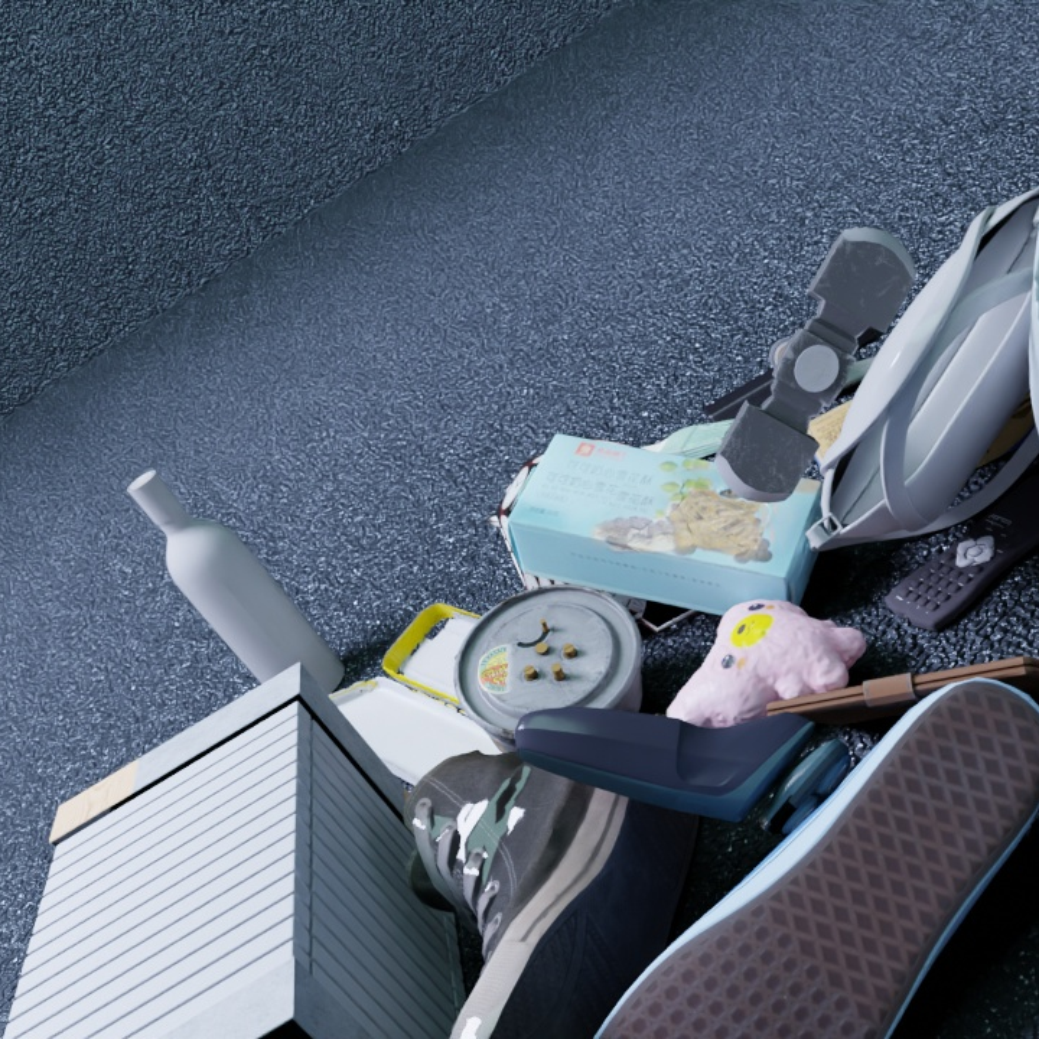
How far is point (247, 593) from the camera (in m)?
0.890
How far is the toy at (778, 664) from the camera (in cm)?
67.7
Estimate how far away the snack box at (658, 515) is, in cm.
76.9
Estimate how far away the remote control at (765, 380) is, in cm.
98.4
